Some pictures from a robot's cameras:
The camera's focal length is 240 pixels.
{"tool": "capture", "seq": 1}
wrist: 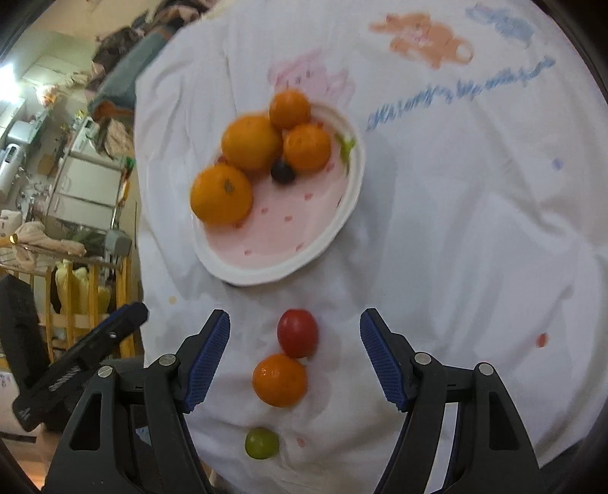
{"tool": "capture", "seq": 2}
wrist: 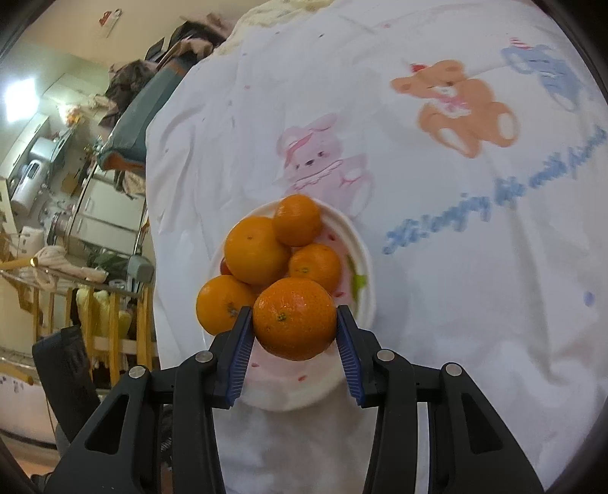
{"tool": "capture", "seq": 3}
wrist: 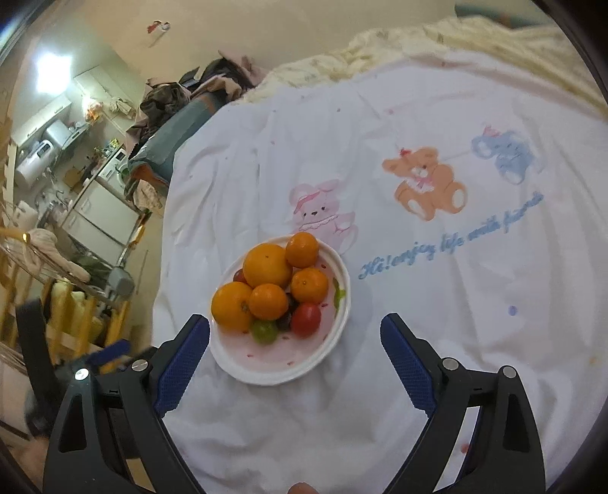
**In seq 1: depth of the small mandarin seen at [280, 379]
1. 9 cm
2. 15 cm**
2

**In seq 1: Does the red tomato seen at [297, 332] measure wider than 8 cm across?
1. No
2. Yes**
1

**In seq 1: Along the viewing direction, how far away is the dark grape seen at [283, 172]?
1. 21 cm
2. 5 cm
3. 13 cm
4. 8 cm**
1

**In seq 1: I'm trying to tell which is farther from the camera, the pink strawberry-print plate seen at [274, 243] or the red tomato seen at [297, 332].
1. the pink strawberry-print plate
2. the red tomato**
1

